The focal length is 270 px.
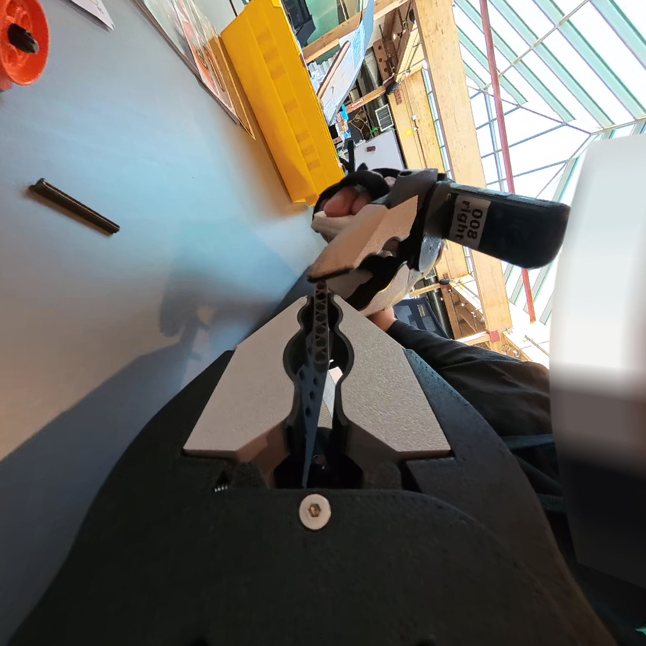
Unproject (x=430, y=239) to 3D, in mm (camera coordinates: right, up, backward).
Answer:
(88, 69, -222)

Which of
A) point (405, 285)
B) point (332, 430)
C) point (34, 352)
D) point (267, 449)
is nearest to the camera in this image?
point (267, 449)

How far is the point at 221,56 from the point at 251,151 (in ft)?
0.508

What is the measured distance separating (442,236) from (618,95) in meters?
7.312

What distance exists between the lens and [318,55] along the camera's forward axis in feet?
16.303

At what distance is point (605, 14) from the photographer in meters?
3.971

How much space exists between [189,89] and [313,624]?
0.379m

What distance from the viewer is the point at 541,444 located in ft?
0.895

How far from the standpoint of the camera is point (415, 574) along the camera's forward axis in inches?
1.69

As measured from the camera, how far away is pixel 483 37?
498.8 centimetres

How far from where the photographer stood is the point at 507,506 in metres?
0.054

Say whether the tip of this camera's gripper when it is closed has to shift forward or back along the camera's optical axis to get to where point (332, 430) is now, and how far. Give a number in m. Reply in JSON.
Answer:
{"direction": "forward", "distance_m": 0.121}

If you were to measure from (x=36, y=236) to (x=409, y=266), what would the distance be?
21.4 centimetres

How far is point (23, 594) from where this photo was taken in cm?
7.4

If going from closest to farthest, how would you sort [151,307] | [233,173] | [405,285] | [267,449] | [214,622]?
1. [214,622]
2. [267,449]
3. [151,307]
4. [405,285]
5. [233,173]

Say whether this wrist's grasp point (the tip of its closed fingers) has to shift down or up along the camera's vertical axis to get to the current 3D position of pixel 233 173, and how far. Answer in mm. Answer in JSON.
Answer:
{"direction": "up", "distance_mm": 151}

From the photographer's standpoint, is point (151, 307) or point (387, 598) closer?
point (387, 598)

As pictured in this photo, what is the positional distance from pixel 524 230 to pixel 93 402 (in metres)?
0.264

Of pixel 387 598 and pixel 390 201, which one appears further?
pixel 390 201

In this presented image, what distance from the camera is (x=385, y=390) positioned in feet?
0.261

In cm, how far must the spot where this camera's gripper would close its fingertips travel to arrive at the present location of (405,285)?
10.2

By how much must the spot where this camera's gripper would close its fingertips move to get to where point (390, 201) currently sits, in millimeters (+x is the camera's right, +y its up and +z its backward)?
(41, 58, -9)

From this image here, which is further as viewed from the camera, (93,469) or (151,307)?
(151,307)

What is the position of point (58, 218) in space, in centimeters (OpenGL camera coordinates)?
(-11.1, 4.4, -11.4)

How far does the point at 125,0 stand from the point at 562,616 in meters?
0.392

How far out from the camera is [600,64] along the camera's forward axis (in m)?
4.414

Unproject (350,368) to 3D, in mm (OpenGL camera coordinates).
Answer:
(9, -15, -88)
